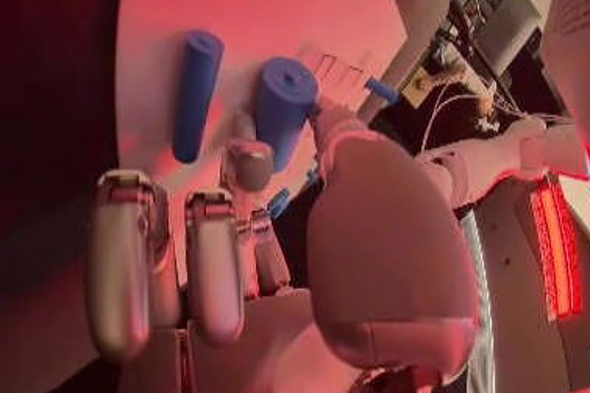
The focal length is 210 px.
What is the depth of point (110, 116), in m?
0.062
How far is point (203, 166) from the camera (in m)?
0.133
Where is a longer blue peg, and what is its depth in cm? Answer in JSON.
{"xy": [197, 92], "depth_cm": 7.0}
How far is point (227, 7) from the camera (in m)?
0.073
